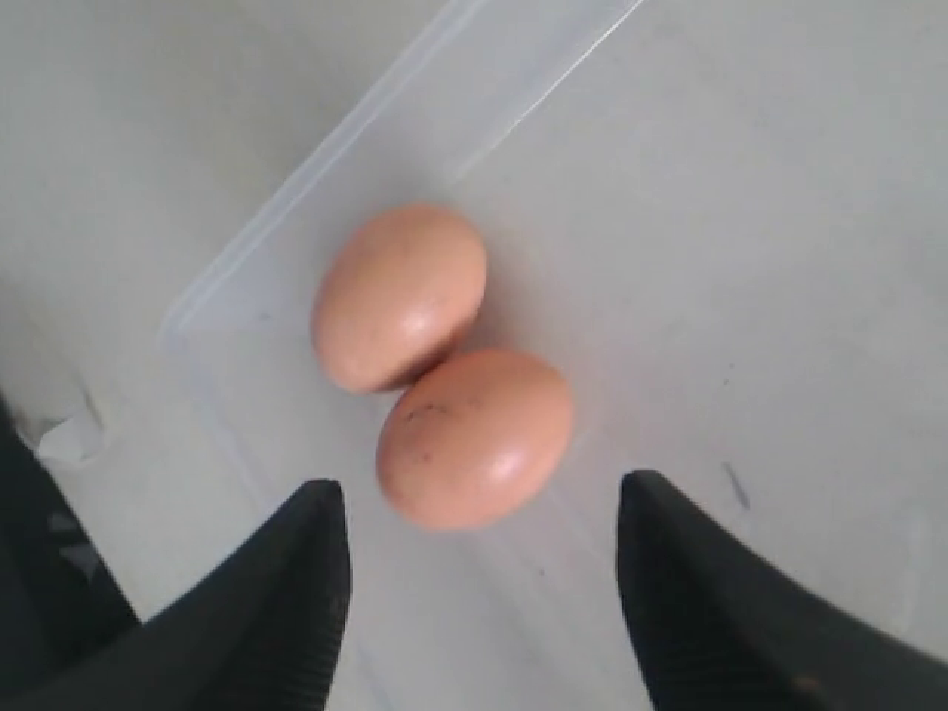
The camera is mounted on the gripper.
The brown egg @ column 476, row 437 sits five centimetres from the gripper's fingertips.
